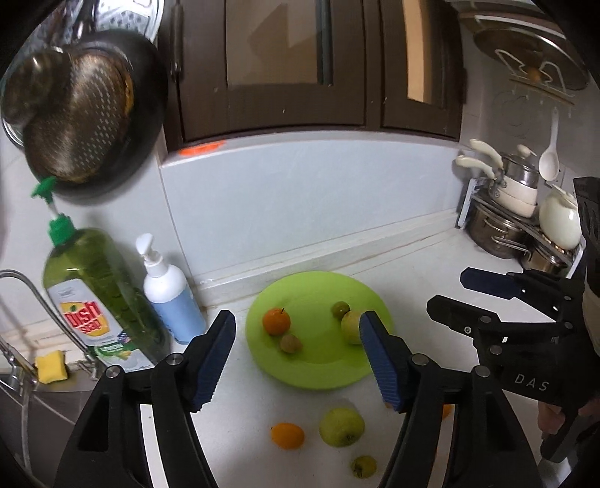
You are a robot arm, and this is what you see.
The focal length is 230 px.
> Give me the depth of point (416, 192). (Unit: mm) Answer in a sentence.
From the lens, point (416, 192) is about 465 millimeters away.
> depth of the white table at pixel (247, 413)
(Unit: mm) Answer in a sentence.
As far as I can tell, the white table at pixel (247, 413) is 237 millimeters from the camera.
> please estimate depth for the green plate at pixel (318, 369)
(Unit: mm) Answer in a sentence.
The green plate at pixel (318, 369) sits 278 millimeters from the camera.
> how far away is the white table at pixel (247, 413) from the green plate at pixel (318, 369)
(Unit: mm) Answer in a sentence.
The distance of the green plate at pixel (318, 369) from the white table at pixel (247, 413) is about 111 millimeters.
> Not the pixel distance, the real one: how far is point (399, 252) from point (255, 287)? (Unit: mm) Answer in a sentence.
The actual distance between point (399, 252) and point (255, 287) is close to 334 millimeters.
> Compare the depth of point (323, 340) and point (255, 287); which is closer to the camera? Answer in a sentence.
Of point (323, 340) and point (255, 287), the one in front from the camera's view is point (323, 340).
